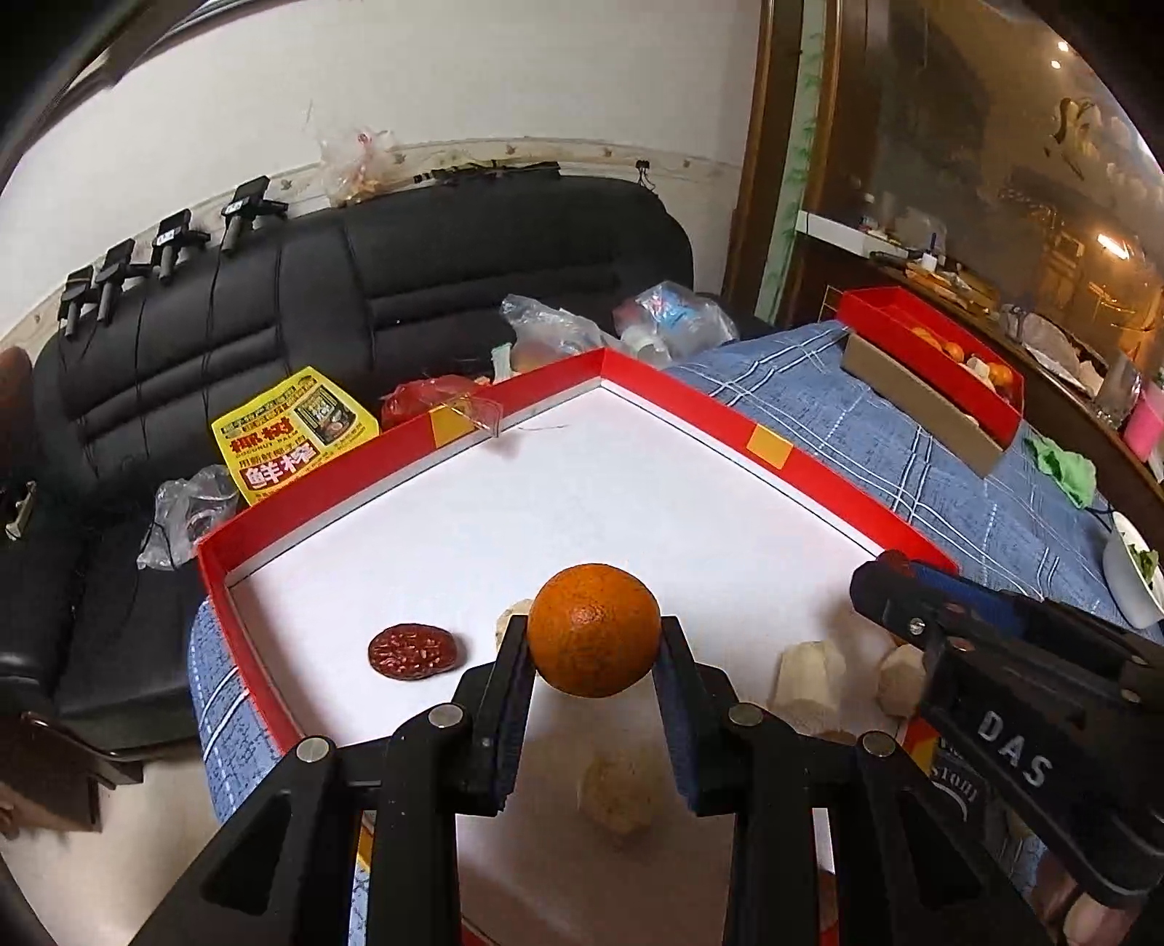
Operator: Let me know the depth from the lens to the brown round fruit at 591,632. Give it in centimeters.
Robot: 9.7 centimeters
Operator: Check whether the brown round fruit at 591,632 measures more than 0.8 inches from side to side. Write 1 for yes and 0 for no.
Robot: 1
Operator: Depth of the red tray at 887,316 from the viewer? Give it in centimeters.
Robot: 34.9 centimeters
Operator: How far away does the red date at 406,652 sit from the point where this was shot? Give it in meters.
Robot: 0.133 meters
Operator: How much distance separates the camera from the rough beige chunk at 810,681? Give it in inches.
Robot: 5.4 inches
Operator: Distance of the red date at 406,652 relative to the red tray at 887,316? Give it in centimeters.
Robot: 49.2 centimeters
